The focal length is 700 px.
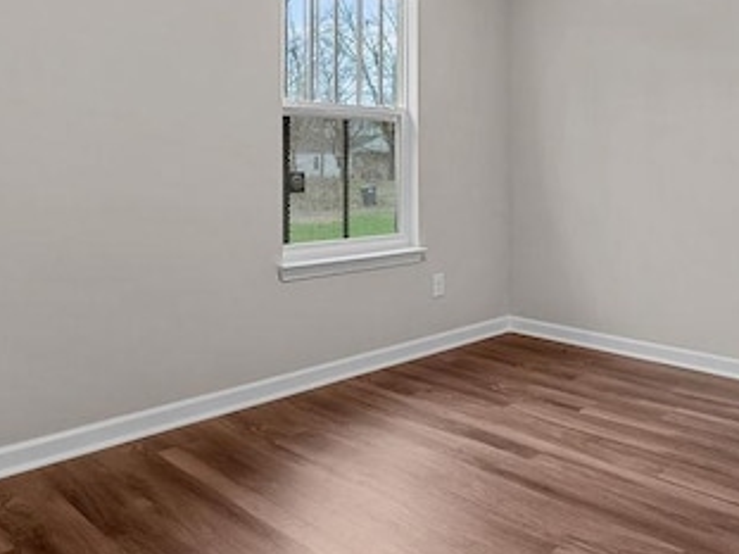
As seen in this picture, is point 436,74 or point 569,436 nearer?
point 569,436

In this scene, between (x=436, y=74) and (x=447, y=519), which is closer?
(x=447, y=519)

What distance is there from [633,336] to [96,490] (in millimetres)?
2723

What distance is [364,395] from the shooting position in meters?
3.34

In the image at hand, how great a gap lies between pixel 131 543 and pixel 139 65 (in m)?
1.73

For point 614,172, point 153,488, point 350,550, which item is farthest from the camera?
point 614,172

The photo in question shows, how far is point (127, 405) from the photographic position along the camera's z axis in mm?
2930

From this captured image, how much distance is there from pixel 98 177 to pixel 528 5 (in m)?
2.73

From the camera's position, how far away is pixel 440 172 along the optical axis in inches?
156

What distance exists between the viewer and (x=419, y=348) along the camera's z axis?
3.96 meters

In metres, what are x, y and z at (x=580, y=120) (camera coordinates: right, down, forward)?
(1.25, -0.92, 3.90)

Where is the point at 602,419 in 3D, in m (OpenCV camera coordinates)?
(0.98, 0.59, 2.90)

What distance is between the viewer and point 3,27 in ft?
8.13

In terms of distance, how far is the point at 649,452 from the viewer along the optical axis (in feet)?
8.38

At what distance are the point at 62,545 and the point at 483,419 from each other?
157 cm

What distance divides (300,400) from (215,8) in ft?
5.83

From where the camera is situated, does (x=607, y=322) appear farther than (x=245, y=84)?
Yes

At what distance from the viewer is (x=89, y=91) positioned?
2690mm

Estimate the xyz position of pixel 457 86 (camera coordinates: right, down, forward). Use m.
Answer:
(0.52, -1.13, 3.97)

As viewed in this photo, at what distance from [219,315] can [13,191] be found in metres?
0.95

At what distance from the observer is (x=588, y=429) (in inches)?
110

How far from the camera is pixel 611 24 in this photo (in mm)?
3659

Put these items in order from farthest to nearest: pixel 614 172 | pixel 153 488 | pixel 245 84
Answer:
pixel 614 172 → pixel 245 84 → pixel 153 488
